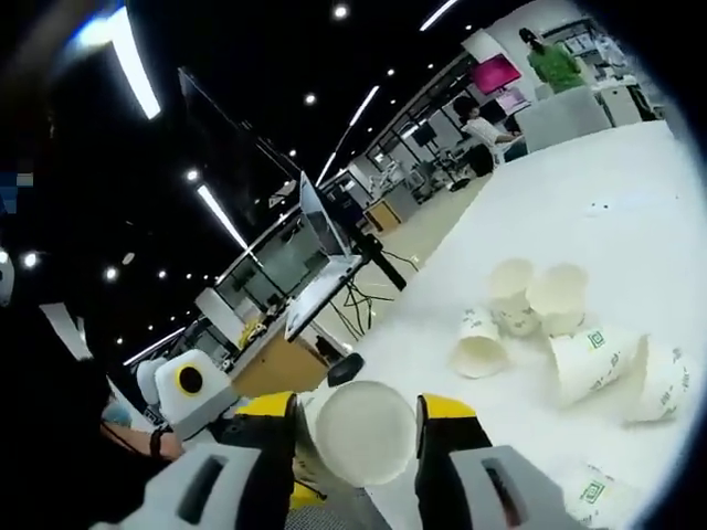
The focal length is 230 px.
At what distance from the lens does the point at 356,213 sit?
5.110m

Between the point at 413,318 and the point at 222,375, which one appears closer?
the point at 222,375

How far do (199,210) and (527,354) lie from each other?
3.988 meters

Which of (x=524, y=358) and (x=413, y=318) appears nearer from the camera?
(x=524, y=358)

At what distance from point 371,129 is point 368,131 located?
0.098m

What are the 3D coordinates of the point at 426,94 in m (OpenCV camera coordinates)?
(1.552, -4.069, 3.550)

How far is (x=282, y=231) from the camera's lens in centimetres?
498.5

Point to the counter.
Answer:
[619, 199]

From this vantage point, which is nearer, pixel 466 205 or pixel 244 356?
pixel 244 356

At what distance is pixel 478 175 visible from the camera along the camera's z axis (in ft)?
10.347

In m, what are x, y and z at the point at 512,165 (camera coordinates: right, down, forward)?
(0.689, -0.522, 0.744)

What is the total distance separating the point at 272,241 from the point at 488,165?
14.991 feet

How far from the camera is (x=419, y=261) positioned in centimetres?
249.4

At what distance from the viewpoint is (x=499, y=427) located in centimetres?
17.8

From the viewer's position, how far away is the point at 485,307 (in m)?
0.344

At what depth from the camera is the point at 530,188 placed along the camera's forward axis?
49.5cm

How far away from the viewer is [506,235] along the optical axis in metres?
0.442

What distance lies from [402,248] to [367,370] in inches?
116.85
